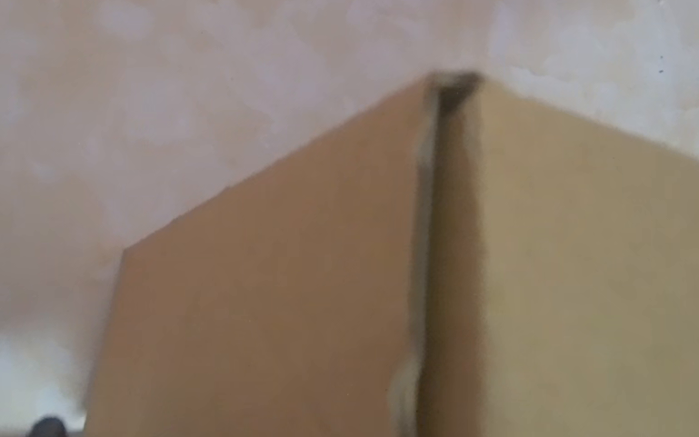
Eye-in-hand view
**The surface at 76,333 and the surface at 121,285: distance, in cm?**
About 1.9 centimeters.

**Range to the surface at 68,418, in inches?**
About 7.0 inches.

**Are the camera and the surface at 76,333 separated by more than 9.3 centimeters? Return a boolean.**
True

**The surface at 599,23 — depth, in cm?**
About 28.7 centimeters.

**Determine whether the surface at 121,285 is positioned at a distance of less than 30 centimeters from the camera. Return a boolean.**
True

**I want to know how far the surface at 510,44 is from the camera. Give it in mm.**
About 263 millimeters.

